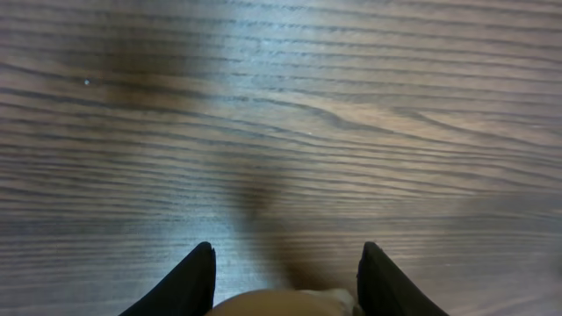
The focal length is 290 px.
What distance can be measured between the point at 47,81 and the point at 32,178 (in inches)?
1.77

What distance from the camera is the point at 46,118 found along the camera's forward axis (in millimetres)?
122

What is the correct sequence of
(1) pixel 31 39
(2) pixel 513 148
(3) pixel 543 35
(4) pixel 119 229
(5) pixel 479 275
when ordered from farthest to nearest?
1. (5) pixel 479 275
2. (2) pixel 513 148
3. (3) pixel 543 35
4. (4) pixel 119 229
5. (1) pixel 31 39

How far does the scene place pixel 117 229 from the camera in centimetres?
14.5

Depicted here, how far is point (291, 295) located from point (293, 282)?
0.125m

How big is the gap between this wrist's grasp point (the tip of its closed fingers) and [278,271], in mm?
95

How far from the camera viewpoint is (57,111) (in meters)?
0.122

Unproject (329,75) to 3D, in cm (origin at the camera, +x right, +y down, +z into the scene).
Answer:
(2.5, -4.5, 15.2)

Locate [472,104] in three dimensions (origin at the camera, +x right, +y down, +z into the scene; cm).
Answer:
(12.6, -3.6, 18.6)

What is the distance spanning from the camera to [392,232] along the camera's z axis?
20.0 cm

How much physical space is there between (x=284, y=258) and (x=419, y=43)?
5.96 inches

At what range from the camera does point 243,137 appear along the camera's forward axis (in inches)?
5.88

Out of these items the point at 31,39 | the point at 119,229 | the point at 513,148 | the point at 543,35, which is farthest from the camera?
the point at 513,148

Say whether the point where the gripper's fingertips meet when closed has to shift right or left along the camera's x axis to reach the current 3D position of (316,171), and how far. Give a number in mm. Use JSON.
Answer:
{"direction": "right", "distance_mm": 21}

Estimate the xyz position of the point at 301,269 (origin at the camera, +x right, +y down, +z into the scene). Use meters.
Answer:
(0.013, 0.072, 0.187)

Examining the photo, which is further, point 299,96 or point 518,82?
point 518,82

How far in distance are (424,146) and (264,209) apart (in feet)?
0.365

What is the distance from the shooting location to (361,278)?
0.268ft

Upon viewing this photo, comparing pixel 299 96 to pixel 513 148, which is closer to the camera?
pixel 299 96

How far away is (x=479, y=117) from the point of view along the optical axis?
19.1cm

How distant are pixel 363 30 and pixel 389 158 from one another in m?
0.078

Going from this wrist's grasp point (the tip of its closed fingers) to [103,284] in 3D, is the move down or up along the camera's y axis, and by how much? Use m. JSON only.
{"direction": "down", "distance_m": 0.034}

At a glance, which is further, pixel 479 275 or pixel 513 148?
pixel 479 275

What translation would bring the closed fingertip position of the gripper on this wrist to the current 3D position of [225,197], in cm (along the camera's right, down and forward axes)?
(-3.0, -1.3, 6.1)

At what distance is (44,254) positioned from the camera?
13.9cm

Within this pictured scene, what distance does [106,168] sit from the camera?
0.135m
